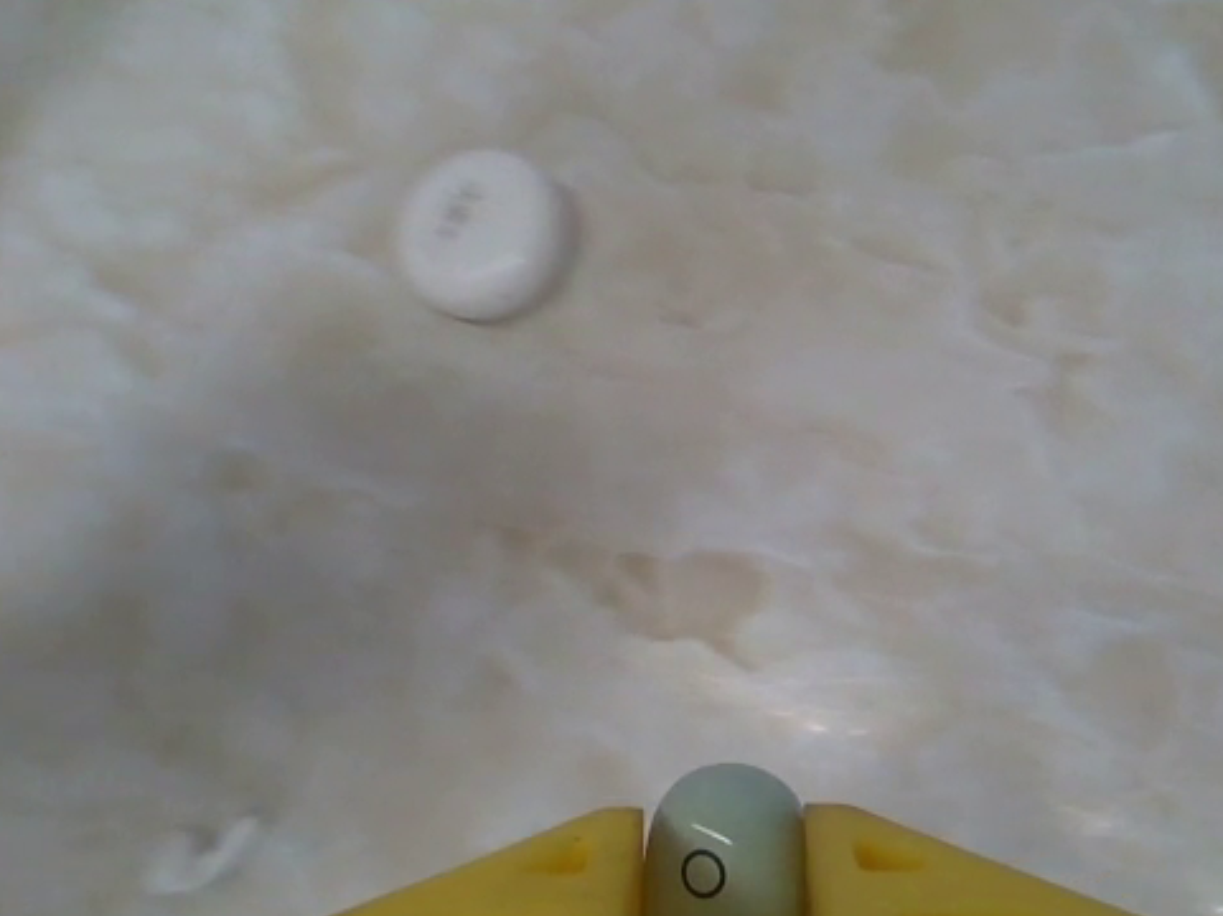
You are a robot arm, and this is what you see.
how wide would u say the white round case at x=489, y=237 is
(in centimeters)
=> 5.0
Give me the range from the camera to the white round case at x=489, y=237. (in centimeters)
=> 27.4
